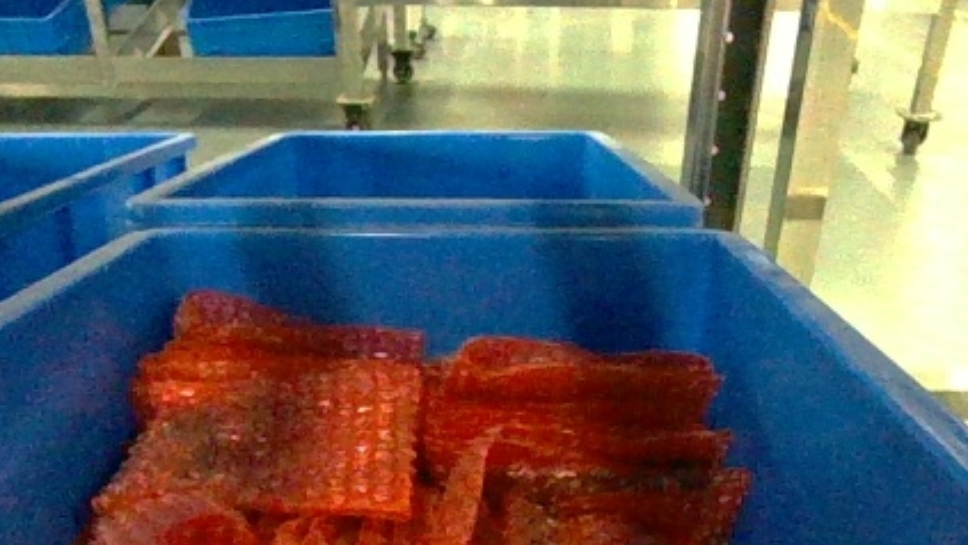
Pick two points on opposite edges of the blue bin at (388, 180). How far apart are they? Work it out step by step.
Actual size ≈ 34.7 cm
Opposite edges: (175, 180), (667, 180)
Size in the image = 667 - 175 = 492 px
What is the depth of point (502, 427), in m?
0.423
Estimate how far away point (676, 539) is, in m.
0.436
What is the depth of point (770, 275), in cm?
44.1
